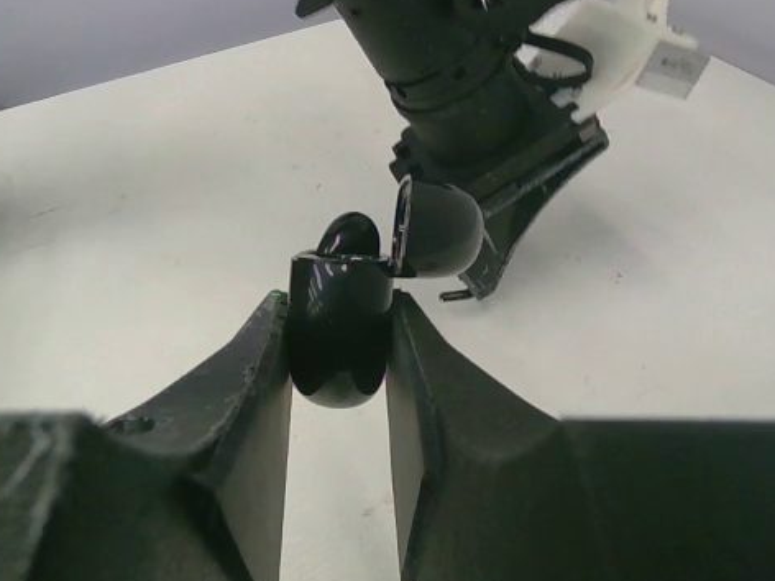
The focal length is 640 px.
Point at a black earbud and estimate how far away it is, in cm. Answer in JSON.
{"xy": [352, 233], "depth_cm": 12.5}
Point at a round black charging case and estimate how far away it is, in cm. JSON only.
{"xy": [342, 332], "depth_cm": 11.8}
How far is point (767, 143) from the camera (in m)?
0.519
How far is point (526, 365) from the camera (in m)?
0.377
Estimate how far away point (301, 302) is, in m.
0.122
